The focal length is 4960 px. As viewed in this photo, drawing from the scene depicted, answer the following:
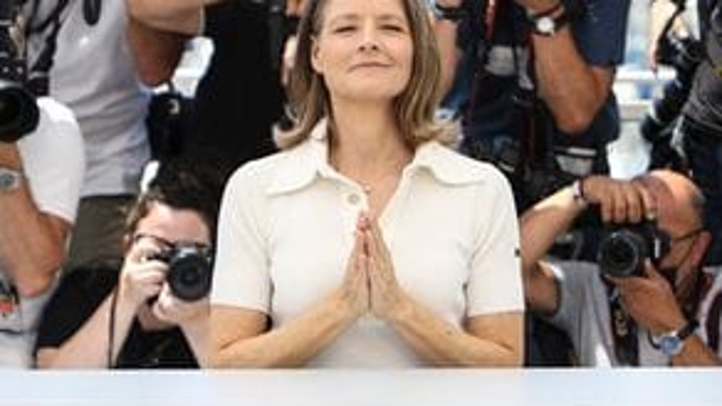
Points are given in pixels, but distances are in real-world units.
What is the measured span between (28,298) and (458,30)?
1.17 m

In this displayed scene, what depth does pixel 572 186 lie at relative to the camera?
10.6 metres

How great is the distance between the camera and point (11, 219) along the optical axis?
34.4 feet

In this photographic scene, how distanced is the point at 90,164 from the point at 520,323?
8.19 ft

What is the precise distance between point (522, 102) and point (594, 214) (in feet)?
1.90

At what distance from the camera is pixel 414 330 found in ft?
28.0

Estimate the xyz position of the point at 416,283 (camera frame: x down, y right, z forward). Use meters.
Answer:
(0.14, 0.10, 8.80)

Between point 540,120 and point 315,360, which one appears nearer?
point 315,360

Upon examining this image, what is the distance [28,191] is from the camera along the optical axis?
10.5m

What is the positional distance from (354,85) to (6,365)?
6.30ft

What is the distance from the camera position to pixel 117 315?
405 inches

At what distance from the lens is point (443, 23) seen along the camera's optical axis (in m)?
11.0

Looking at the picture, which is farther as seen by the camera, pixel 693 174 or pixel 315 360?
pixel 693 174

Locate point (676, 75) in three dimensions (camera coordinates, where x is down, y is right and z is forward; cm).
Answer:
(-30, 74, 1159)

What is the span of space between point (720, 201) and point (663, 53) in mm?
673

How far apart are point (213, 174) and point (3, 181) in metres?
0.60

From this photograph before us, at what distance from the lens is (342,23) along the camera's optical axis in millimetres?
8925

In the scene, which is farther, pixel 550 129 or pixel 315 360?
pixel 550 129

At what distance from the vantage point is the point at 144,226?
10.4 metres

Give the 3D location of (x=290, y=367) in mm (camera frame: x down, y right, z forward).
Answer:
(283, -121, 8535)

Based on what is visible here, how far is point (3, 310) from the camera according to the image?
10.6 m
